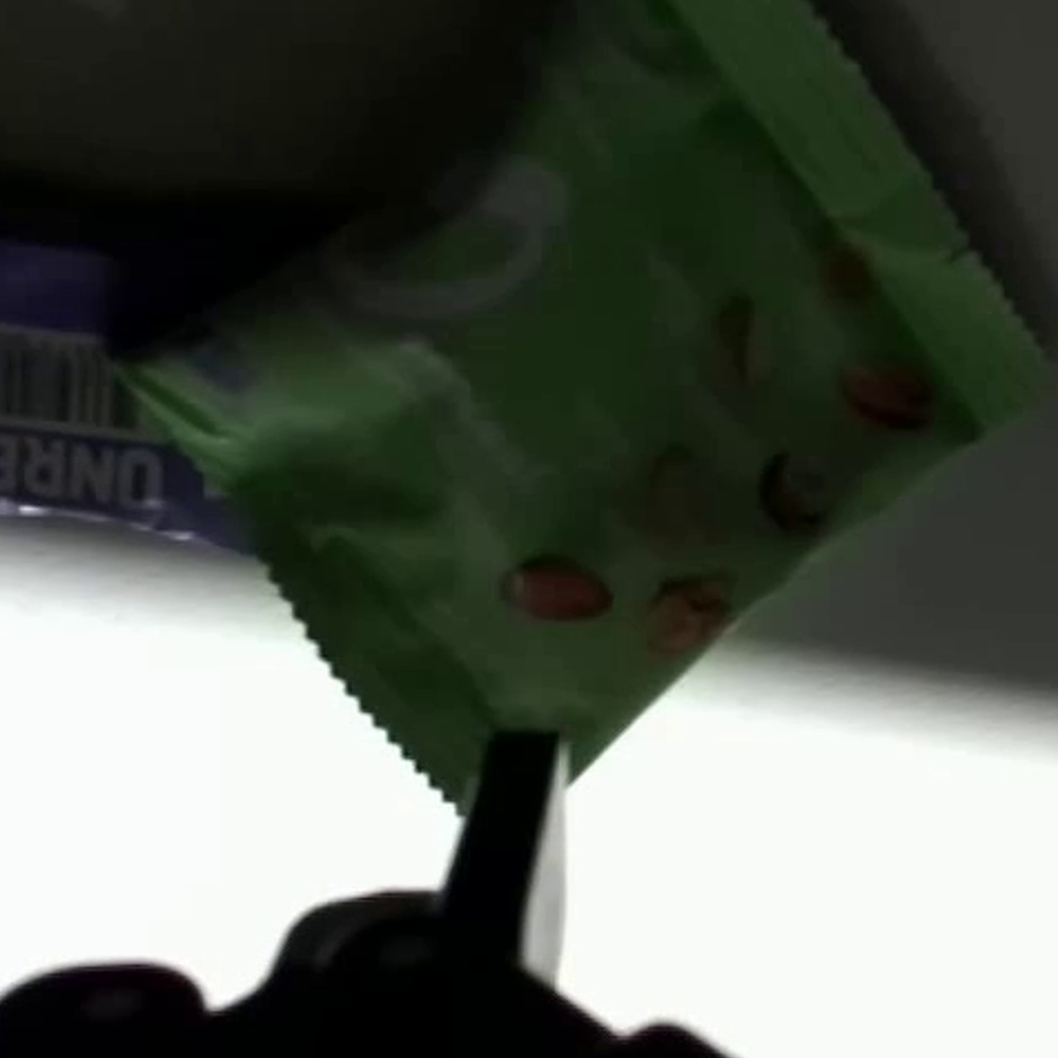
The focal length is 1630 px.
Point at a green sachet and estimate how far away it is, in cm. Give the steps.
Pixel: (540, 419)
Endpoints: (279, 582), (871, 96)
Apparent span = sqrt((871 - 279)^2 + (582 - 96)^2) = 766 px
Real span: about 9.6 cm
Depth = focal length * real span / apparent span = 1630 * 9.6 / 766 = 20.4 cm
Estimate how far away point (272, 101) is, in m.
0.20
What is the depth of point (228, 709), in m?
0.24
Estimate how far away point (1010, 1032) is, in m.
0.29
